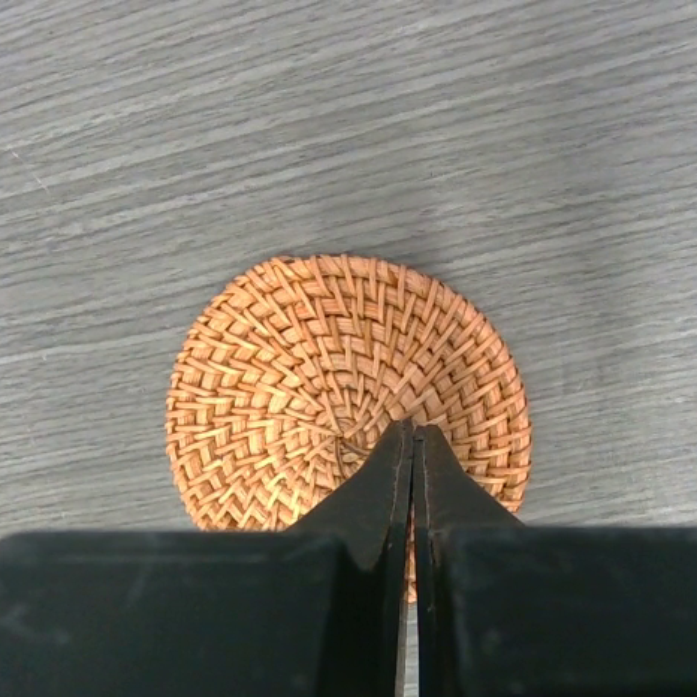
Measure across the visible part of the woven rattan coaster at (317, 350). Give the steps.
True size ~ 9.4 cm
Opposite edges: (167, 402), (517, 375)
Size in pixels = sqrt((517 - 167)**2 + (402 - 375)**2) = 351 px
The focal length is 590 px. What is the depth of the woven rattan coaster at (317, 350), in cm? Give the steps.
Depth = focal length * true size / size in pixels = 590 * 9.4 / 351 = 15.8 cm
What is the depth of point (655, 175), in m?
0.14
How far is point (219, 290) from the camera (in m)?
0.16
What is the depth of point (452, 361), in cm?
15.0
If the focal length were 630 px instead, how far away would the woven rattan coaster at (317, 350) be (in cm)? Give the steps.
Depth = focal length * true size / size in pixels = 630 * 9.4 / 351 = 16.9 cm
